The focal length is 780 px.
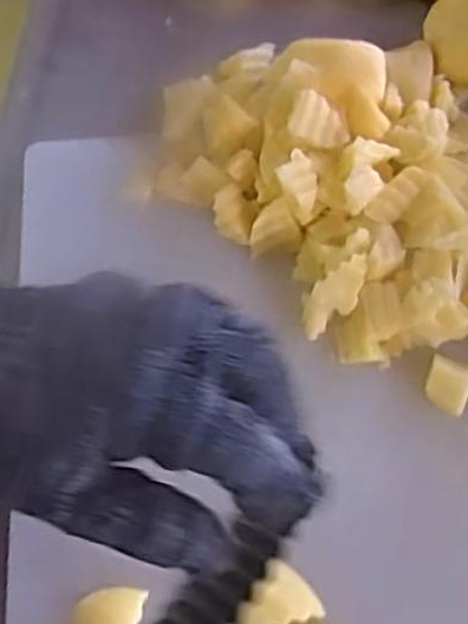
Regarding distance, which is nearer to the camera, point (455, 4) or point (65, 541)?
point (65, 541)

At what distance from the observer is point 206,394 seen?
0.241 meters

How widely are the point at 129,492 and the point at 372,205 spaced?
208mm

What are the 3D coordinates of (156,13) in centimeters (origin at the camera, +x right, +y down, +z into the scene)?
(-5.1, -19.5, 49.6)

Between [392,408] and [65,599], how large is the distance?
168 millimetres

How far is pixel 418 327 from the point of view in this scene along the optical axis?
0.385m

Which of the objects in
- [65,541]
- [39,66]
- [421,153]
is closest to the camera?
[65,541]

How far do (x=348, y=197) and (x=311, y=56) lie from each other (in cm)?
8.4

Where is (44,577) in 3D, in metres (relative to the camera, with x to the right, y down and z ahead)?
(-0.080, 0.113, 0.363)

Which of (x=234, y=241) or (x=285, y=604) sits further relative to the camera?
(x=234, y=241)

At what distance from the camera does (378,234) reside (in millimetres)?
393

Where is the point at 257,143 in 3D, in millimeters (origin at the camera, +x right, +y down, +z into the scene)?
(12, -91, 411)

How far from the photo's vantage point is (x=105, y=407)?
0.232 meters

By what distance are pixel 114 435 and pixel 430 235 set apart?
21.4 cm

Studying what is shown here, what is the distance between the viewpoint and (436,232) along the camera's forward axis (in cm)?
38.1

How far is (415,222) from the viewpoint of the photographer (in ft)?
1.281

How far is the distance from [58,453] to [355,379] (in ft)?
0.621

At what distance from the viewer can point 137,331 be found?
0.244 metres

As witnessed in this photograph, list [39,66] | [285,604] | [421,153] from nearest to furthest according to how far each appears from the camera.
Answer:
[285,604]
[421,153]
[39,66]

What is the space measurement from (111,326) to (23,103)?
0.888ft

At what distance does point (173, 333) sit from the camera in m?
0.248

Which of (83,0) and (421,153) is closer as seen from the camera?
(421,153)

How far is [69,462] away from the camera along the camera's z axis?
0.775ft
